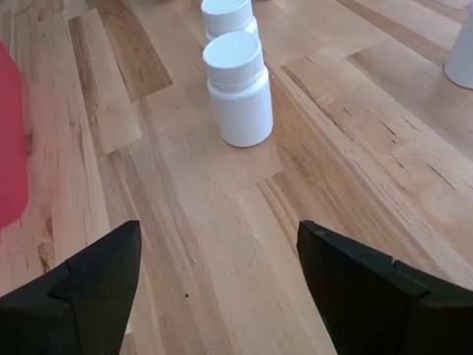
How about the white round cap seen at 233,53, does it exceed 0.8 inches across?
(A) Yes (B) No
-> A
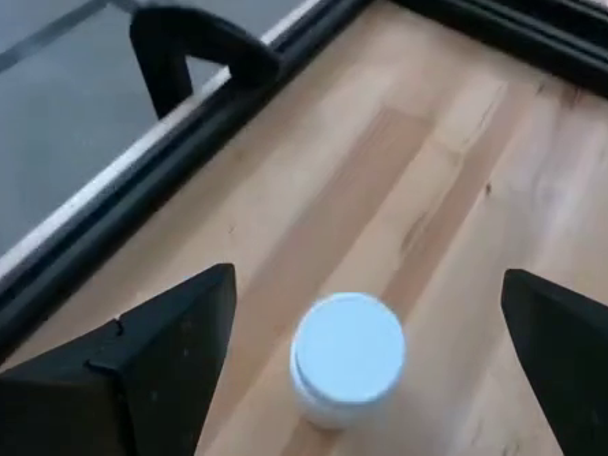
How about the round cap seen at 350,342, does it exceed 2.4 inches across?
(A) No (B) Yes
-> A
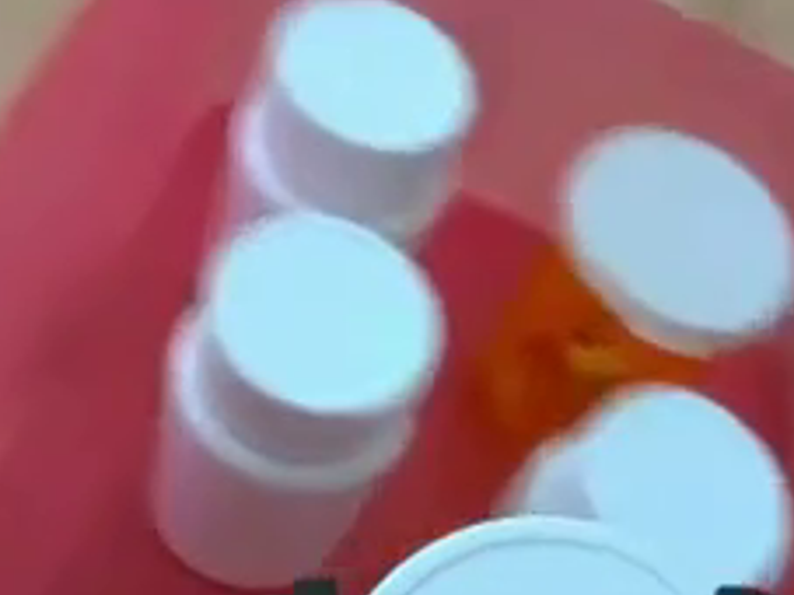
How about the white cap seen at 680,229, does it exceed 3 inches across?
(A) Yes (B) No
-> B
